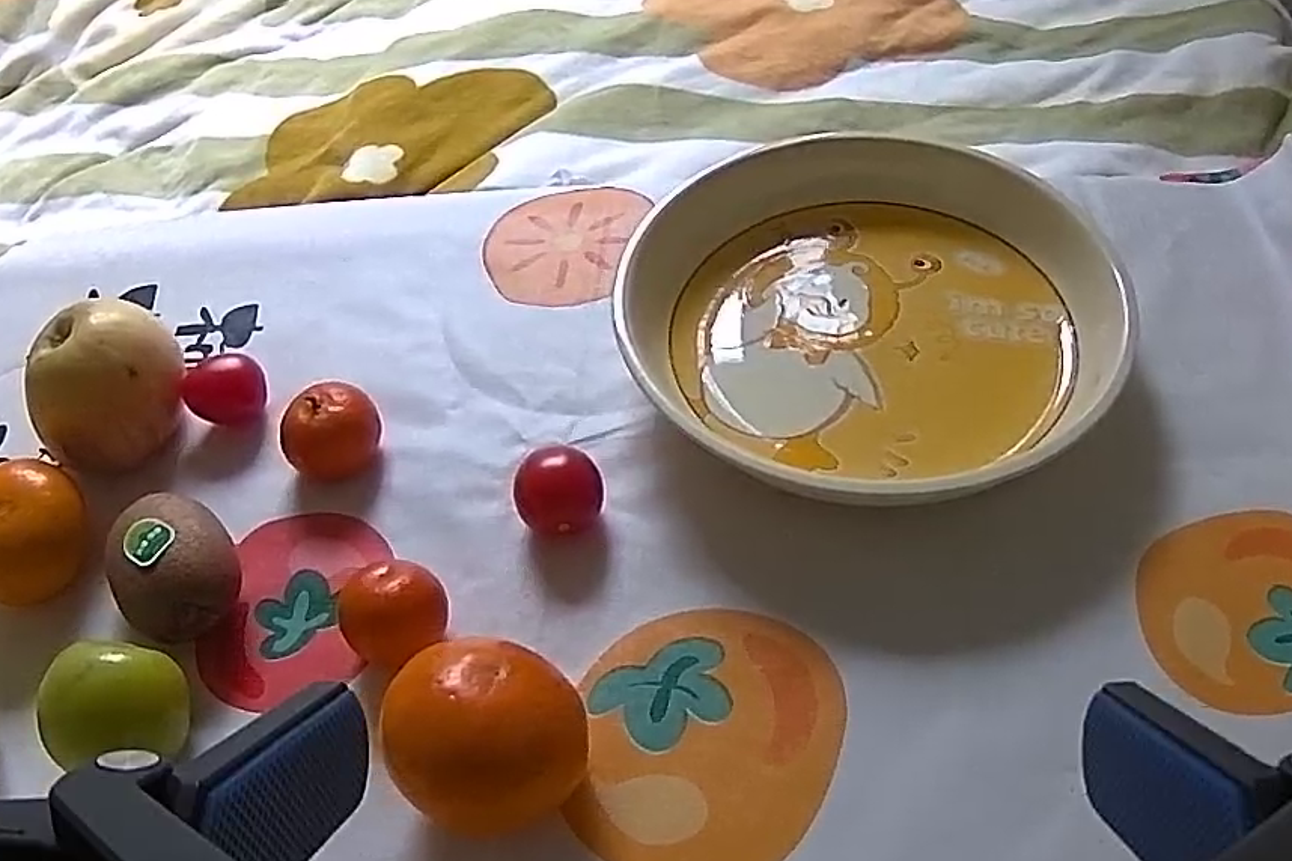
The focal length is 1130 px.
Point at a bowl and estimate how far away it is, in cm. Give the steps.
Location: (881, 319)
Edge pixels: (613, 293), (1133, 345)
Span in the image = √((1133 − 613)² + (345 − 293)²) = 523 px
Physical span ≈ 19.9 cm
Depth = focal length × physical span / span in the image = 1130 × 19.9 / 523 = 43.0 cm
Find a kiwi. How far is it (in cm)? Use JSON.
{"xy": [170, 551], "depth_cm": 35.7}
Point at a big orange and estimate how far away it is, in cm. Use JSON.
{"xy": [479, 721], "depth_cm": 30.2}
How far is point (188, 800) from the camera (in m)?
0.090
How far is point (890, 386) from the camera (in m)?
0.430
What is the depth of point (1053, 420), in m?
0.409
